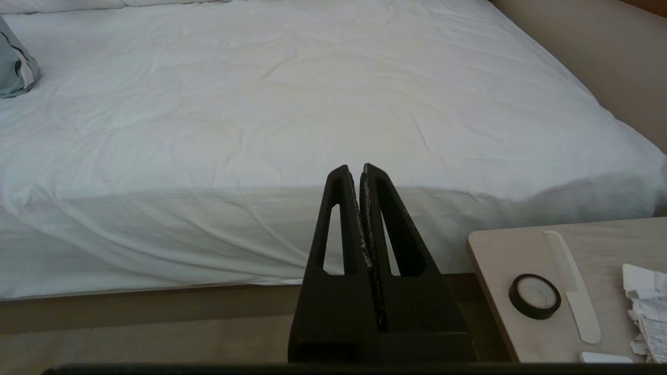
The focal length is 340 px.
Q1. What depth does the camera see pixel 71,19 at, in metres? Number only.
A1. 1.126

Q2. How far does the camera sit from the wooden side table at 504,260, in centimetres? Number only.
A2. 48.6

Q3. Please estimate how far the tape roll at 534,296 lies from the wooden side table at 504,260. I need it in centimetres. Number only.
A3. 6.8

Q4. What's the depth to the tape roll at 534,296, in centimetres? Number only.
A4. 42.9

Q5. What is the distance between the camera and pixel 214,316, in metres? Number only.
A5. 0.919

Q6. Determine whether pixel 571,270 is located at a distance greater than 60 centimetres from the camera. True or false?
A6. False.

